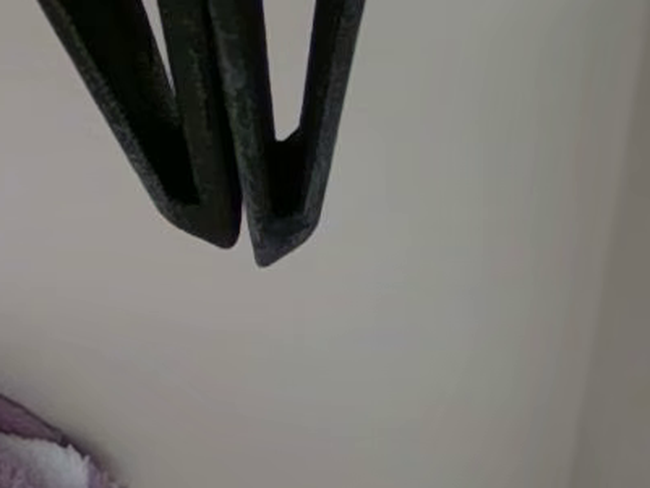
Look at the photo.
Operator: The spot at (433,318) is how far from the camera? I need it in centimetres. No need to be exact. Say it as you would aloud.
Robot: Twenty-six centimetres
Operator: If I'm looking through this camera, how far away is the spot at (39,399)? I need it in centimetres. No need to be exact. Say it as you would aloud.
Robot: Twenty-seven centimetres
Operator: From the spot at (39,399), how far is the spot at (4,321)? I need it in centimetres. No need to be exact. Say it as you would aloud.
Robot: Three centimetres
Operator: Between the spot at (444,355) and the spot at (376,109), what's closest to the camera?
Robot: The spot at (376,109)
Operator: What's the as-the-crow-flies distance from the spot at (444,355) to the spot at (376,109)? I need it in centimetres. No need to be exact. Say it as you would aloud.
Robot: Eight centimetres
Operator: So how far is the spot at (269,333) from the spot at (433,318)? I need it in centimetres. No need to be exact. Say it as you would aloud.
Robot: Four centimetres
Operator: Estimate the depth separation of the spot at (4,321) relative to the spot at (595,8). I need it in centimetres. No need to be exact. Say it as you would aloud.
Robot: Five centimetres
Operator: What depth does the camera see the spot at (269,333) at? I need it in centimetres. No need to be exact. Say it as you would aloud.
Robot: Twenty-six centimetres
